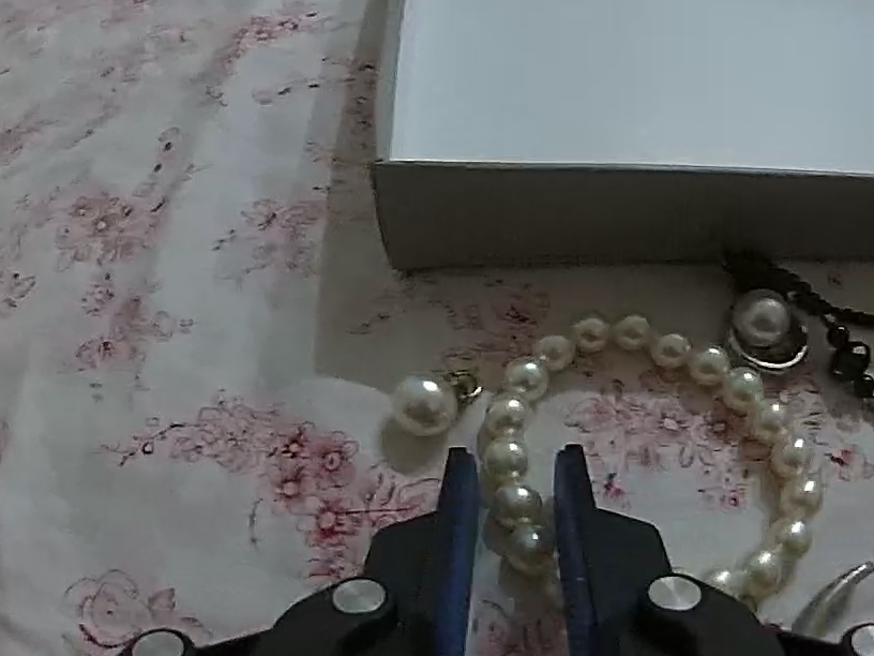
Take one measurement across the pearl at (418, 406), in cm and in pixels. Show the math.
Physical size: about 1.3 cm
Edges: (391, 406), (457, 406)
Size in the image = 457 - 391 = 66 px
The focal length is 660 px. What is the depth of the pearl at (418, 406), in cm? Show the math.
Distance = focal length * physical size / size in the image = 660 * 1.3 / 66 = 13.0 cm
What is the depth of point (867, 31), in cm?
24.1
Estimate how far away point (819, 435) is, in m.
0.14
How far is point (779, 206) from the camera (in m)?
0.14
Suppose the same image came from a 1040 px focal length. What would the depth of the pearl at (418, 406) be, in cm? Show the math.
Distance = focal length * physical size / size in the image = 1040 * 1.3 / 66 = 20.5 cm
